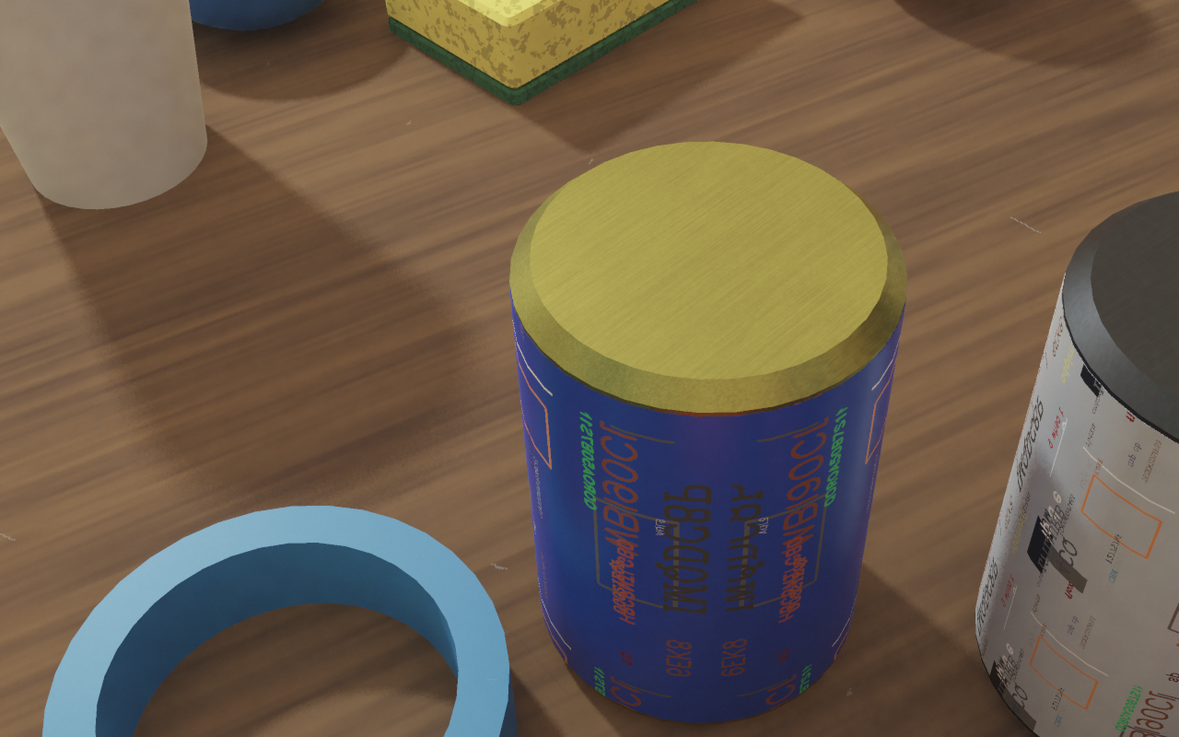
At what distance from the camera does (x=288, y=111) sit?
19.36 inches

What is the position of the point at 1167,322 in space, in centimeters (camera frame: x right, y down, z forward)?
(10.0, -0.8, 25.4)

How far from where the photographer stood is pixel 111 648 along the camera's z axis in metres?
0.317

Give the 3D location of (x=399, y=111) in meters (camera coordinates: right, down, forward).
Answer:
(-0.064, -0.086, 0.490)

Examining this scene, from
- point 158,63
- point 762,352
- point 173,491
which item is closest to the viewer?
point 762,352

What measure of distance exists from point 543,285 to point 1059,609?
121 millimetres

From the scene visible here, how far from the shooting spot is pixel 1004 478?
37.2cm

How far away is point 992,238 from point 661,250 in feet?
0.645

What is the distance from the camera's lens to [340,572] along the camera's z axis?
0.342 metres

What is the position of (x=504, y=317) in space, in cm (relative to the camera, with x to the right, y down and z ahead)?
(-2.4, -1.5, 41.9)

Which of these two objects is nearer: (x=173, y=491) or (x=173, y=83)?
(x=173, y=491)

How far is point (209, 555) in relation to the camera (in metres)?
0.333

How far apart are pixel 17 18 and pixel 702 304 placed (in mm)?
240

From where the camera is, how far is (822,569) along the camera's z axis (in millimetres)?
294

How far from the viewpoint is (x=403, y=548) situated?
333 millimetres

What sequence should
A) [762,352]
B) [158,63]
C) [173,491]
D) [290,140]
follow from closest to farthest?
1. [762,352]
2. [173,491]
3. [158,63]
4. [290,140]

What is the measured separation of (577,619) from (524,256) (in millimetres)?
85

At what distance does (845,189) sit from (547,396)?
7.1 cm

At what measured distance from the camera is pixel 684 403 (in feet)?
0.816

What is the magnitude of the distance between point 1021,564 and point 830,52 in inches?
10.08

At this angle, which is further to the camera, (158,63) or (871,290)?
(158,63)

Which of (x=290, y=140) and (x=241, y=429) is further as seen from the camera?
(x=290, y=140)

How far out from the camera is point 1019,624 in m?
0.305
